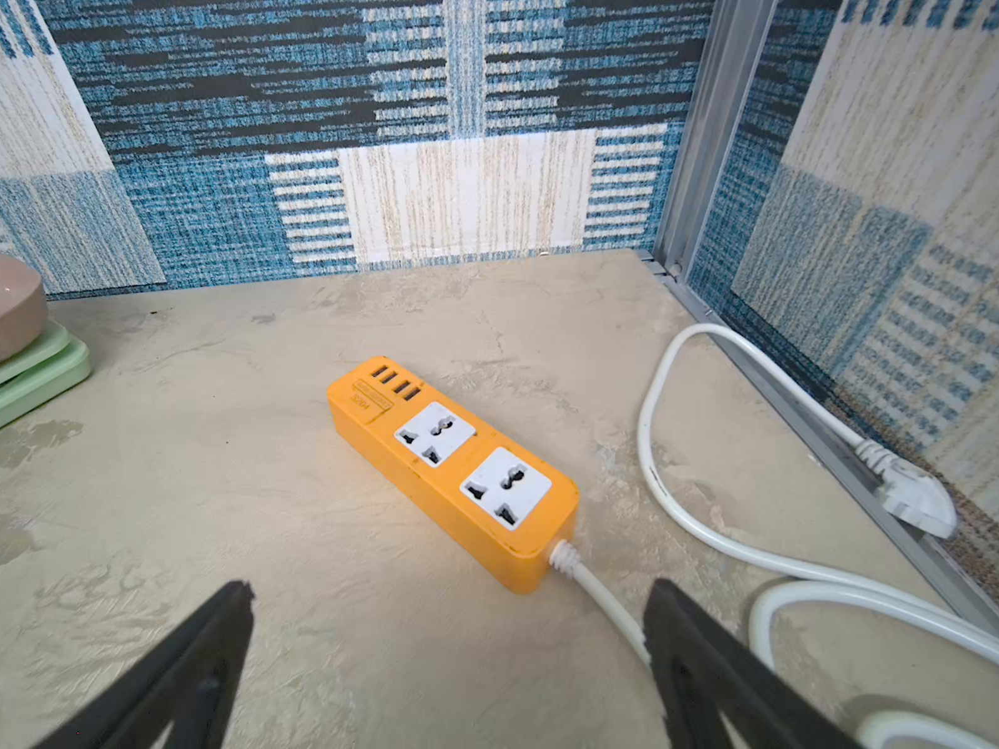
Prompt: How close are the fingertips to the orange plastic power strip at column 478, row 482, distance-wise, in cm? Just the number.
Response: 11.8

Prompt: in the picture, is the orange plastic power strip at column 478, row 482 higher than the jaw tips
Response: yes

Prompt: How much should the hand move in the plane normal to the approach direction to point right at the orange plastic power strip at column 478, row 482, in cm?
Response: 1.3 to the right, 5.4 down

